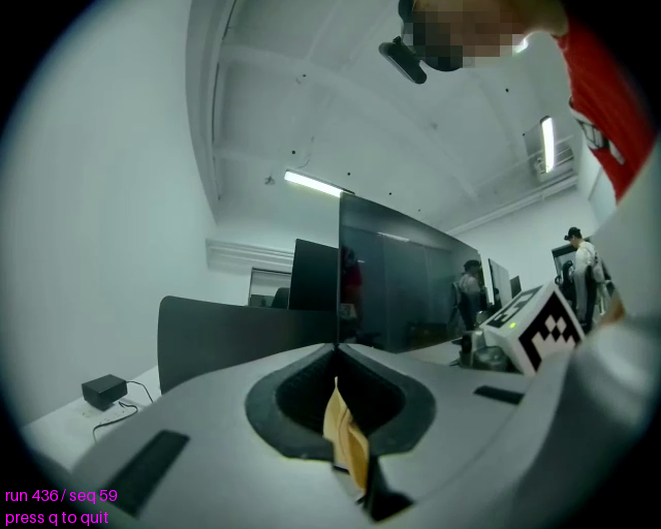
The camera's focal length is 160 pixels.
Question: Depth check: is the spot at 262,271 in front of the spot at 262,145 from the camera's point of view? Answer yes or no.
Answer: No

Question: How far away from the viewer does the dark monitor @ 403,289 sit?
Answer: 0.29 m

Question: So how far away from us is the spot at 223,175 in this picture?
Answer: 2.54 m

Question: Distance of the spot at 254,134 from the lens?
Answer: 1.94 m

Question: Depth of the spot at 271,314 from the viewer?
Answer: 0.29 m

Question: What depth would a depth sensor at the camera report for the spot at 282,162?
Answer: 2.46 m

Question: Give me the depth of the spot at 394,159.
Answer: 2.39 m

